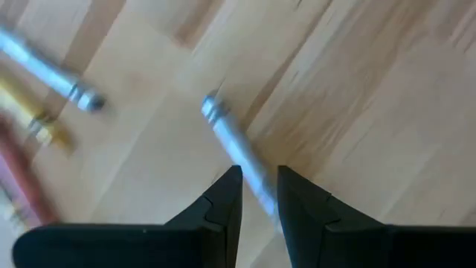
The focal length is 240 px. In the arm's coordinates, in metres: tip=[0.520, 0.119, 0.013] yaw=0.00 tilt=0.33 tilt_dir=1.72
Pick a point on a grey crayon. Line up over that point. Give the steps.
Grey crayon: at (238, 152)
Where the gripper would land: (260, 172)
Error right in the image: about -0.012 m
Error up in the image: about 0.011 m
Image right, in the arm's axes = (cos(yaw), sin(yaw)) = (cos(0.00), sin(0.00)) = (1.000, 0.000)
Image up, in the arm's axes = (-sin(yaw), cos(yaw)) = (0.000, 1.000)
Move = error right * image right + error up * image up = -0.012 * (1.000, 0.000) + 0.011 * (0.000, 1.000) = (-0.012, 0.011) m
Target = tip + move = (0.520, 0.119) + (-0.012, 0.011) = (0.508, 0.130) m
Length of the move = sqrt((-0.012)^2 + 0.011^2) = 0.016 m
Lined up before the move (within 0.02 m)? 0.016 < 0.02, so yes
